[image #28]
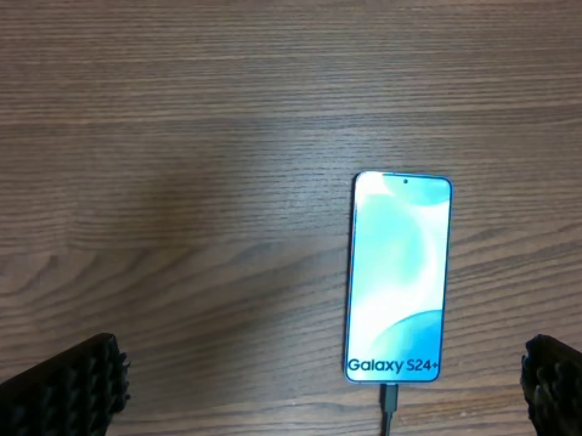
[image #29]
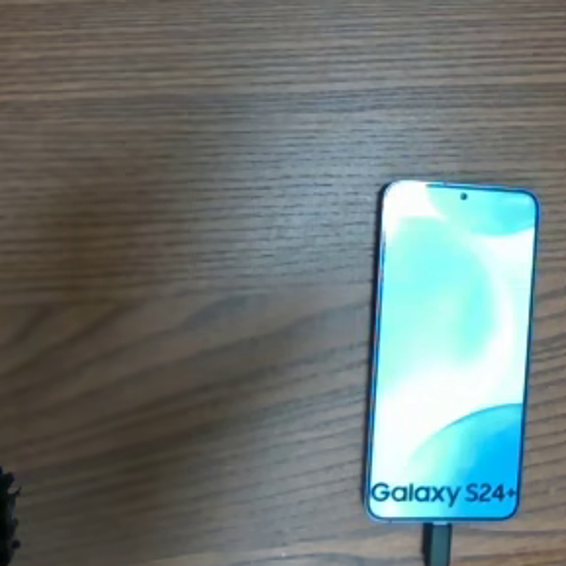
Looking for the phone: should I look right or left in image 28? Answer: right
